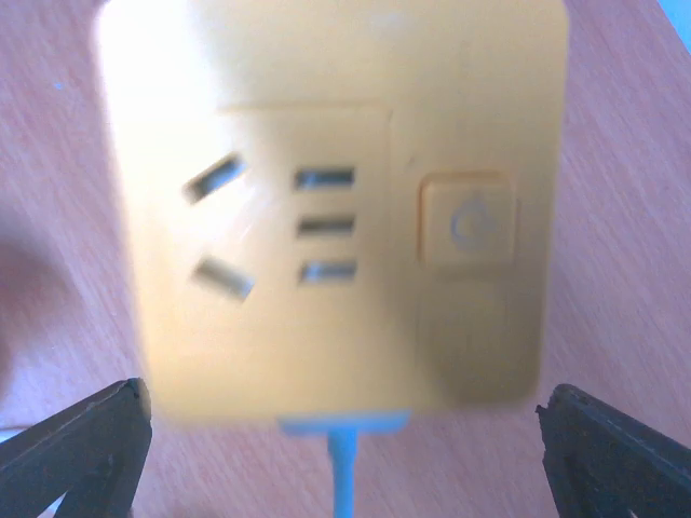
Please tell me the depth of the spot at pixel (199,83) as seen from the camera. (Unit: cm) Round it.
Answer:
About 5 cm from the camera.
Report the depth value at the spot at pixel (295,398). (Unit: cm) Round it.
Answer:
6 cm or so.
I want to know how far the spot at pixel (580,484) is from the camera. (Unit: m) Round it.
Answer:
It's roughly 0.08 m from the lens.
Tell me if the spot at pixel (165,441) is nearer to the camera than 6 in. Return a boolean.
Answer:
false
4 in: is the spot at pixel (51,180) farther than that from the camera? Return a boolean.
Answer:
true
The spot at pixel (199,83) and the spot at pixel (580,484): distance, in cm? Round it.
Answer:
Roughly 9 cm.
